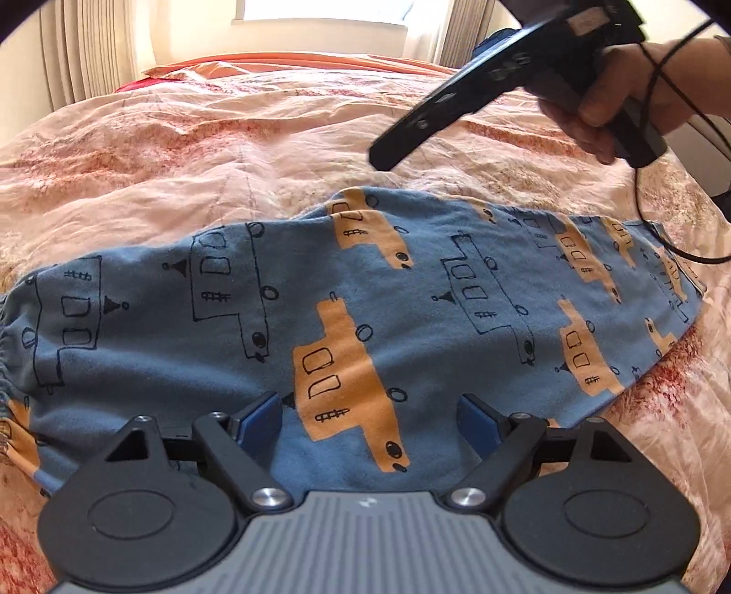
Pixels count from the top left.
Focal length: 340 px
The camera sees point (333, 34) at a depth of 1.774 metres.
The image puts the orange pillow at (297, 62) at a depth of 0.850 metres.
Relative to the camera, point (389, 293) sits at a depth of 0.188 metres.
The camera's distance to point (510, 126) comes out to 0.453 metres.
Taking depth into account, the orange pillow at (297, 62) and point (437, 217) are 1.007 metres apart.
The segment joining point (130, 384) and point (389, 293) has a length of 0.140 metres.
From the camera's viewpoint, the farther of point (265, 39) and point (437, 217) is point (265, 39).
